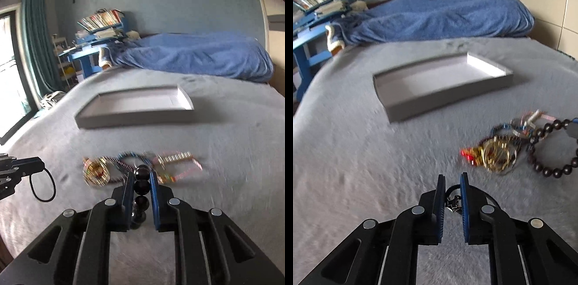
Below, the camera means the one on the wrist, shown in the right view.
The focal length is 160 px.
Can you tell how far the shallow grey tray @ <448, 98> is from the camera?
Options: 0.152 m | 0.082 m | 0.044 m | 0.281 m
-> 0.281 m
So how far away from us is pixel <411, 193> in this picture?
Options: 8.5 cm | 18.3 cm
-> 18.3 cm
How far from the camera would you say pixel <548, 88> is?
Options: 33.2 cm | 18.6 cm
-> 33.2 cm
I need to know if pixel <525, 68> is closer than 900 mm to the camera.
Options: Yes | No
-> Yes
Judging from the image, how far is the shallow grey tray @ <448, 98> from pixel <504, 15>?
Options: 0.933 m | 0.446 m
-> 0.933 m
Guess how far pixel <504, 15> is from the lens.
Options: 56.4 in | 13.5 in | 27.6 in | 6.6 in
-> 27.6 in
